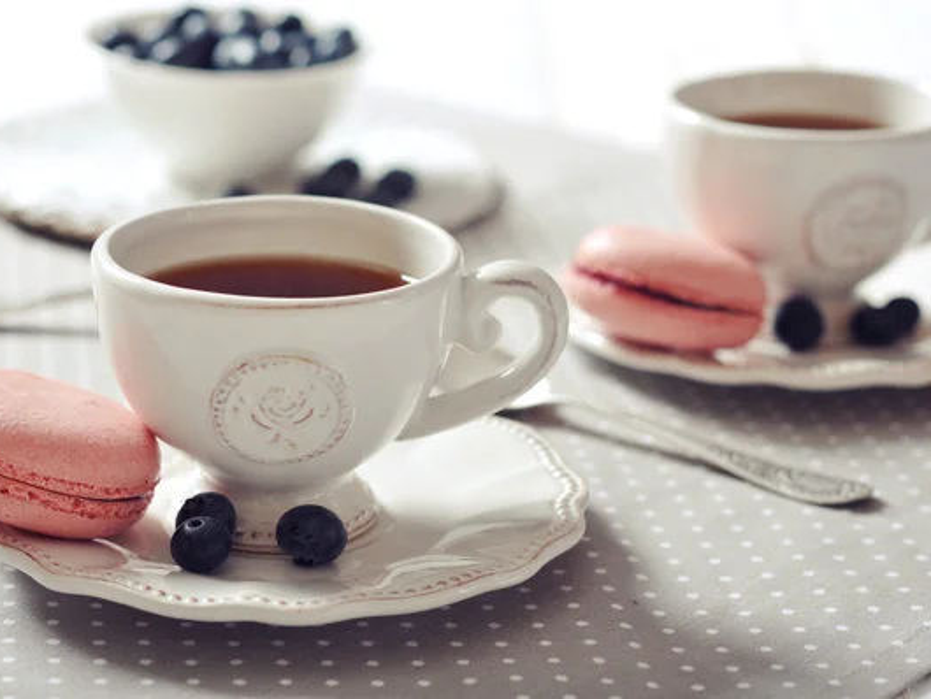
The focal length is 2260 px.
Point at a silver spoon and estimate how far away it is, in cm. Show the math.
Position in the image: (700, 450)
Endpoints: (520, 397), (872, 496)
Span in the image = sqrt((872 - 520)^2 + (496 - 397)^2) = 366 px
Physical span ≈ 9.7 cm
Depth = focal length * physical span / span in the image = 2260 * 9.7 / 366 = 59.9 cm
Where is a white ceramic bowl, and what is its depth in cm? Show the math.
Position in the image: (220, 108)
Endpoints: (111, 93), (325, 122)
Span in the image = sqrt((325 - 111)^2 + (122 - 93)^2) = 216 px
Physical span ≈ 7.7 cm
Depth = focal length * physical span / span in the image = 2260 * 7.7 / 216 = 80.6 cm
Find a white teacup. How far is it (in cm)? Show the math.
Position in the image: (304, 352)
Endpoints: (104, 345), (561, 348)
Span in the image = sqrt((561 - 104)^2 + (348 - 345)^2) = 457 px
Physical span ≈ 10.8 cm
Depth = focal length * physical span / span in the image = 2260 * 10.8 / 457 = 53.4 cm
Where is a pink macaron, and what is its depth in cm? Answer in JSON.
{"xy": [39, 453], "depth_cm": 51.6}
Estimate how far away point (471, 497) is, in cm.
56.1
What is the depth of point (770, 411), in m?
0.646
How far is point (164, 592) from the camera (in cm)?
50.2
